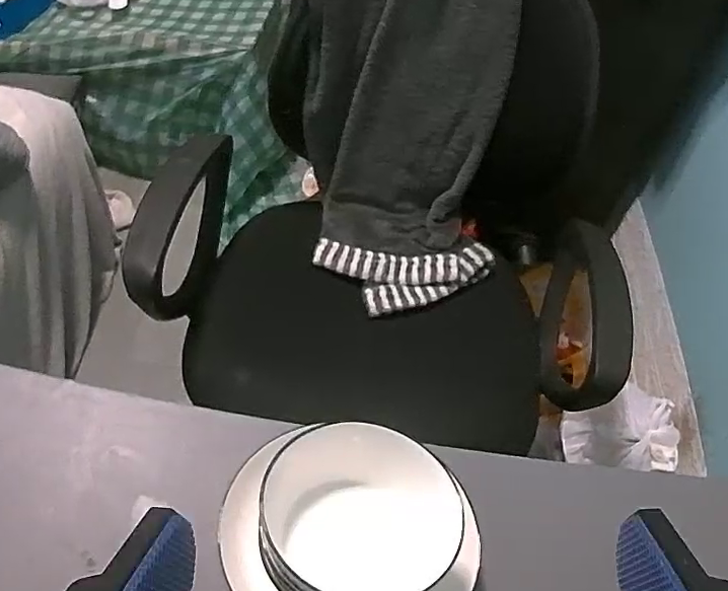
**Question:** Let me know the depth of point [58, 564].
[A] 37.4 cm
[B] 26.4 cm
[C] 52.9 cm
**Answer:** A

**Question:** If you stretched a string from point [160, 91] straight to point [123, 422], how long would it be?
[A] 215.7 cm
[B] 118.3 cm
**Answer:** B

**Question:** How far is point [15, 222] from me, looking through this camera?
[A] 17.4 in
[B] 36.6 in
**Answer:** B

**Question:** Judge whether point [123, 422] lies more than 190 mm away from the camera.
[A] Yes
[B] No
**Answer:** A

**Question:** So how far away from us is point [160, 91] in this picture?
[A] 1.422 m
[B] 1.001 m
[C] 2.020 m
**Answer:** A

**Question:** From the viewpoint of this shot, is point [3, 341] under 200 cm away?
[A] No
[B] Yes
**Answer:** B

